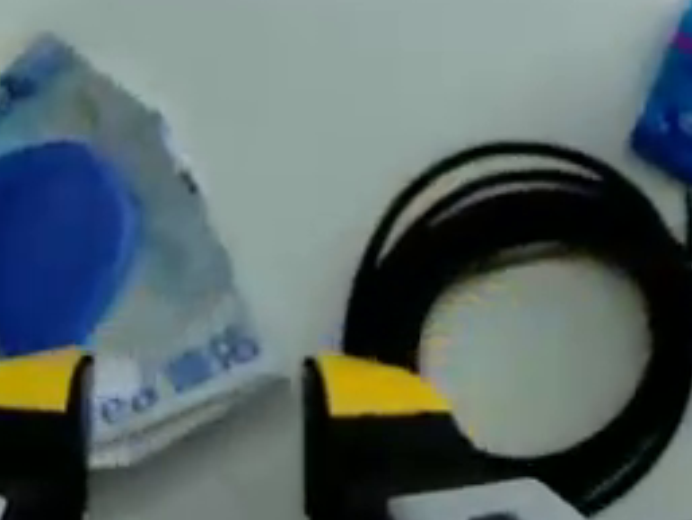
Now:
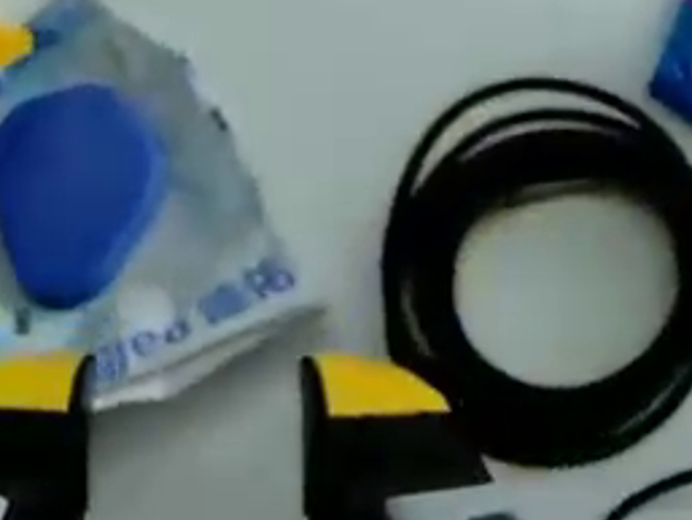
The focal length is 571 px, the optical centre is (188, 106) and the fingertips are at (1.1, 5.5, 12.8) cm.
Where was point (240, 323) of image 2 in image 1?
[205, 392]
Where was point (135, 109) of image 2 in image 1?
[109, 165]
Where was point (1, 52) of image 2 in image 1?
out of view
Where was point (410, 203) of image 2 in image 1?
[375, 272]
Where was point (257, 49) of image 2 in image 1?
[230, 104]
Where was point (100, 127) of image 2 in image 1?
[74, 183]
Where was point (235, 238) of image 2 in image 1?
[203, 303]
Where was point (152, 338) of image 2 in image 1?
[119, 404]
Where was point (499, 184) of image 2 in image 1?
[472, 249]
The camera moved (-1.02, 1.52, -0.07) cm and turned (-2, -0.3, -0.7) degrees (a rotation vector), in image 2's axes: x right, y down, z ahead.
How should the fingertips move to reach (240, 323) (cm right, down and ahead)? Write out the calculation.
In image 1: (205, 392)
Lens distortion: too large to triangulate
Estimated depth ≈ 14.6 cm
Right of the camera ≈ 1.4 cm
Down from the camera ≈ 5.9 cm
Offset = (right, down, depth) − fingertips = (1.4, 5.9, 14.6) − (1.1, 5.5, 12.8) = (0.3, 0.4, 1.8) cm
If I closed now, would that point be between the fingertips? no
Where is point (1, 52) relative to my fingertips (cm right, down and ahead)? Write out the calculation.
In image 1: out of view, so can't triangulate
Estimated depth ≈ 23.4 cm
Right of the camera ≈ -8.0 cm
Down from the camera ≈ -2.3 cm
Offset = (right, down, depth) − fingertips = (-8.0, -2.3, 23.4) − (1.1, 5.5, 12.8) = (-9.1, -7.8, 10.6) cm
If I closed now, would that point be between the fingertips? no
